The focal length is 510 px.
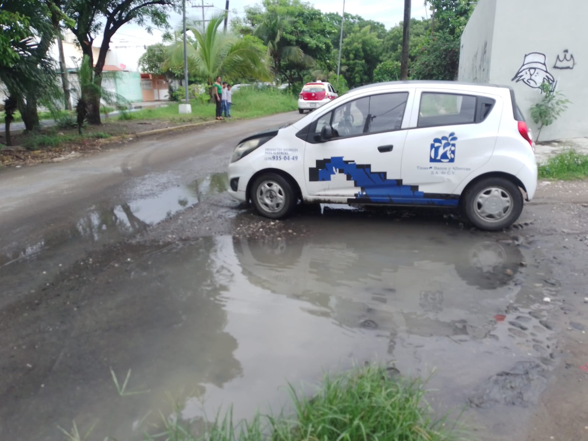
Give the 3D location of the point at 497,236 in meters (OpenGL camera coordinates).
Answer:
(2.51, -0.19, -6.32)

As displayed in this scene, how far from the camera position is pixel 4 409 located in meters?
3.22

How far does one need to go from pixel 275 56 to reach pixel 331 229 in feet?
117

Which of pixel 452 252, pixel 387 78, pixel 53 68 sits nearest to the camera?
pixel 452 252

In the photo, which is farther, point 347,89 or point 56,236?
point 347,89

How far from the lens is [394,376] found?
3412 millimetres

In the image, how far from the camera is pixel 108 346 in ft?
12.8

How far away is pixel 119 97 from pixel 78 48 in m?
4.38

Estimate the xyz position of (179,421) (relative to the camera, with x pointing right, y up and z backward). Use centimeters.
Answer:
(-69, -120, -305)

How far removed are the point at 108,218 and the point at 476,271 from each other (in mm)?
4955

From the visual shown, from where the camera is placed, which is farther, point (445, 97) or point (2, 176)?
point (2, 176)

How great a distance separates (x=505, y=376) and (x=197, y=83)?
39.7 m

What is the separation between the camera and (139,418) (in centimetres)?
310

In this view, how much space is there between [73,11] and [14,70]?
4936mm

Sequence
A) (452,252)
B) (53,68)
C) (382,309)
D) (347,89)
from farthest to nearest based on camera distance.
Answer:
(347,89), (53,68), (452,252), (382,309)

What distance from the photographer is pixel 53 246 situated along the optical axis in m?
6.12

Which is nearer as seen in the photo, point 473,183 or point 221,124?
point 473,183

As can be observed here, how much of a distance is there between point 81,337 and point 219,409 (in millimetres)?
1575

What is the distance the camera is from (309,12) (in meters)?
39.8

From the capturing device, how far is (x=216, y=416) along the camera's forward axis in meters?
3.03

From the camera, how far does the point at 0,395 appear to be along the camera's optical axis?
337cm

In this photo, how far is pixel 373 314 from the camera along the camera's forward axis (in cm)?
436

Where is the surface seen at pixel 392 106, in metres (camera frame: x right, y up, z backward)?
(1.24, 1.44, -6.45)
